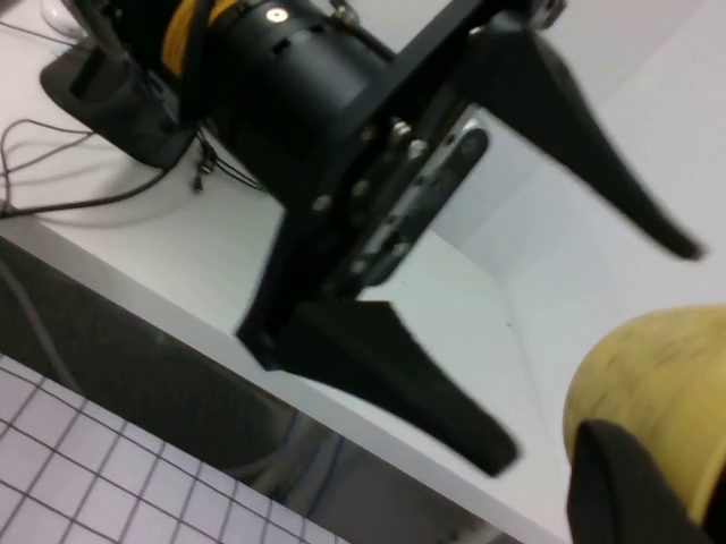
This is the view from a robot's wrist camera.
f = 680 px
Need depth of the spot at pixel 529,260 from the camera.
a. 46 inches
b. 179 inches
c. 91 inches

a.

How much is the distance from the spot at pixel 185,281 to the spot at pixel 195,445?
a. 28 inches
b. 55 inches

a.

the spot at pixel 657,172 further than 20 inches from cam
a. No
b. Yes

b.

